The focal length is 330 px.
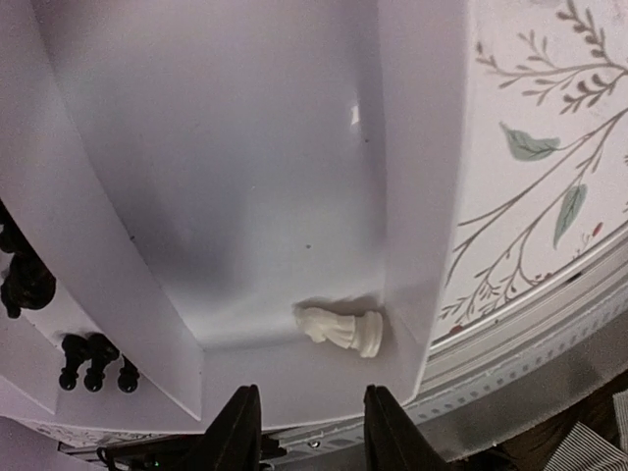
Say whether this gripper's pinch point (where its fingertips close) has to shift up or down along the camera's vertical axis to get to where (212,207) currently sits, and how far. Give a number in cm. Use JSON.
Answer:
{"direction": "up", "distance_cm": 5.8}

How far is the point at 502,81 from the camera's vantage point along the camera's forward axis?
74 mm

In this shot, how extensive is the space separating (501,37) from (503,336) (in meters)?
0.158

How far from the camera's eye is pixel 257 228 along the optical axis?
0.094 meters

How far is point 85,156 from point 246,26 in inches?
2.01

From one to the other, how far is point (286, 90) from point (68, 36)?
0.175ft

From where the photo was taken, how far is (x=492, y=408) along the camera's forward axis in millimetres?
264

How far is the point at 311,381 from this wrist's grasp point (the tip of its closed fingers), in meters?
0.028

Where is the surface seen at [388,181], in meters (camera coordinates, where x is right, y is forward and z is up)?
(0.021, 0.088, 0.013)

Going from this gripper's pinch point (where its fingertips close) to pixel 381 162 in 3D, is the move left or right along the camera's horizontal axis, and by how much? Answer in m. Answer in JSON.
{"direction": "right", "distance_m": 0.018}

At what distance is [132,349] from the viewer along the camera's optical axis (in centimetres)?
8.3

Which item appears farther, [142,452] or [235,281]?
[142,452]

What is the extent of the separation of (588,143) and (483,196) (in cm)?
4.9

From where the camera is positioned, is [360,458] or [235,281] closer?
[235,281]

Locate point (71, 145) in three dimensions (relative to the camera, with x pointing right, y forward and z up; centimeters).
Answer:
(-5.9, 6.6, 2.1)

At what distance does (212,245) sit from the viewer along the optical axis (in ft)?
0.314

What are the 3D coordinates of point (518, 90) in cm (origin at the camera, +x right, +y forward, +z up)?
(5.8, 7.6, 3.9)

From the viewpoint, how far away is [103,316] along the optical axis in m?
0.072

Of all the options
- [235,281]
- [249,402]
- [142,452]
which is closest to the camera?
[249,402]

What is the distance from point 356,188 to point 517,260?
0.275 feet

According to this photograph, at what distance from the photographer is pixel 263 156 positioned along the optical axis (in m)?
0.080

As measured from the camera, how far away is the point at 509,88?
7.5 cm

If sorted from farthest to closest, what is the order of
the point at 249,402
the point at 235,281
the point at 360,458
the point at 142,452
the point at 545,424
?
the point at 545,424, the point at 360,458, the point at 142,452, the point at 235,281, the point at 249,402

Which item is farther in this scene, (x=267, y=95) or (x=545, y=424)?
(x=545, y=424)

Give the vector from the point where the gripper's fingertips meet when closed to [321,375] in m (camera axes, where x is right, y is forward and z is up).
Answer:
(0.004, 0.029, -0.004)

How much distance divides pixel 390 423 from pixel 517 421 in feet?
1.489

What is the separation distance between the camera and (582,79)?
0.239 ft
